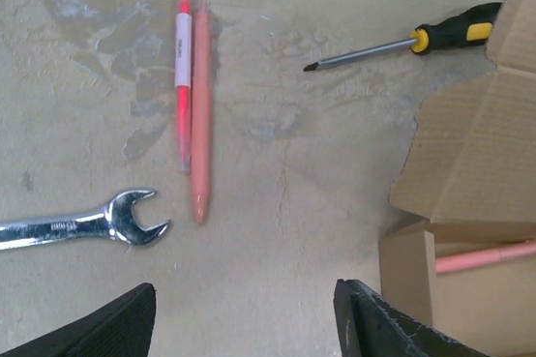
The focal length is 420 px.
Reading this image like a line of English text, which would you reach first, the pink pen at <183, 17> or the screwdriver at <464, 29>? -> The pink pen
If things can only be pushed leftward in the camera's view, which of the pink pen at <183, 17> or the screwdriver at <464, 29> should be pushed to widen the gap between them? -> The pink pen
